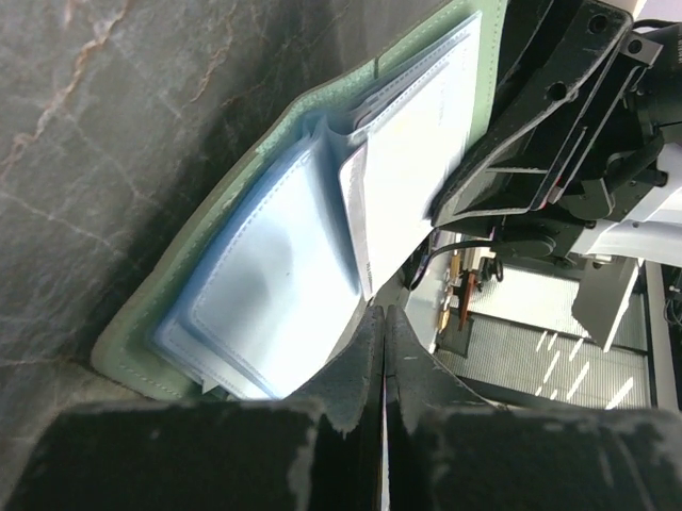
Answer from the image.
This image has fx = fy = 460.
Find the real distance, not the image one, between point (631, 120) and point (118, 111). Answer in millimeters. About 320 millimeters
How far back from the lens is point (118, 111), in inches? About 3.6 inches
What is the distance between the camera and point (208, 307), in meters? About 0.109 meters
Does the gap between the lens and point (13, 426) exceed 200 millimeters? No
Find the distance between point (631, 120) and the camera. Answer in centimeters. About 29.3 centimeters
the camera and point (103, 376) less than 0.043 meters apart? No
